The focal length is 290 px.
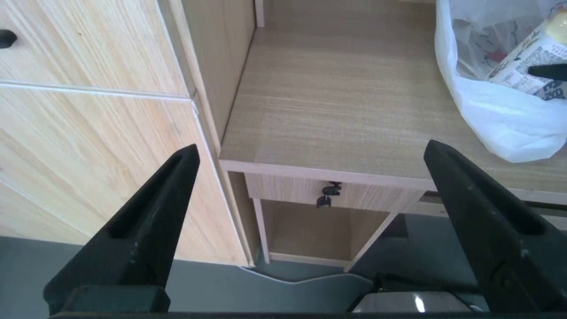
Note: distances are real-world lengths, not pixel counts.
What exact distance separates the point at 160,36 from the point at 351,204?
39.2 centimetres

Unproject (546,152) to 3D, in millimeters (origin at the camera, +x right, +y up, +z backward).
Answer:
(370, 17, -405)

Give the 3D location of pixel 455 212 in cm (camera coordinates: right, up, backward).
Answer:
(6.5, -1.8, -10.8)

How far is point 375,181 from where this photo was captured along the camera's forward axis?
412 mm

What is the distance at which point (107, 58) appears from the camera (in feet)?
0.932

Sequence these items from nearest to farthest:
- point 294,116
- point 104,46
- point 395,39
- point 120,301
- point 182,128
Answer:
point 120,301
point 104,46
point 182,128
point 294,116
point 395,39

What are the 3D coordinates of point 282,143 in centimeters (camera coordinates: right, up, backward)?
(-0.1, 3.0, -42.7)

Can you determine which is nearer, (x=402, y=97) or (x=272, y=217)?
(x=402, y=97)

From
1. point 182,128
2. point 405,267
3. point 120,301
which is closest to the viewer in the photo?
point 120,301

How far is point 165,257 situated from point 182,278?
1.020m

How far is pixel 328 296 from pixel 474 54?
0.805 m

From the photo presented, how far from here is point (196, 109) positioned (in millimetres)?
335

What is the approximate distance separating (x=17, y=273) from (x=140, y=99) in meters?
1.163

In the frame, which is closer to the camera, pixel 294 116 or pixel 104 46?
pixel 104 46

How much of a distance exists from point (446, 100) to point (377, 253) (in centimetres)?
71.2

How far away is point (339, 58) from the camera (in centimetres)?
53.8

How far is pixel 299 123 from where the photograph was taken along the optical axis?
448 mm

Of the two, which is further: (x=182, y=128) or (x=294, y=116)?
(x=294, y=116)

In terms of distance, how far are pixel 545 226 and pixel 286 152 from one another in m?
0.345

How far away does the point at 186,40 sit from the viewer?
27.8 cm

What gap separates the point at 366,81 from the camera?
50.5cm

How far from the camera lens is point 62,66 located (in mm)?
298

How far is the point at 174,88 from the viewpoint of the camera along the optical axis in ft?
1.014
